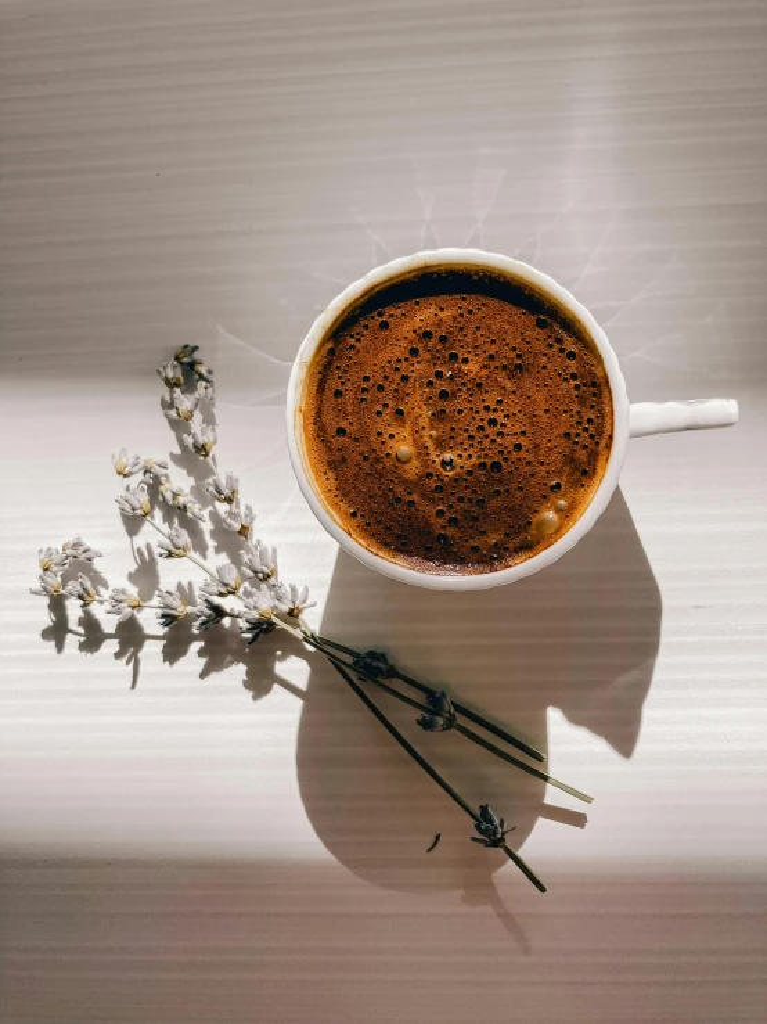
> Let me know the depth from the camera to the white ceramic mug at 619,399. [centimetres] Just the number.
33.3
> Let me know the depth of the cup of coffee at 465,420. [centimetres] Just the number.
33.9
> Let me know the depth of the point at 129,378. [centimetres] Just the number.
38.6
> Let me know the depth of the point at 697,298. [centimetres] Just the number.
37.6
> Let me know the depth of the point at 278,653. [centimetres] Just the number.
37.9
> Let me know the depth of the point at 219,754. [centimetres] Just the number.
37.9
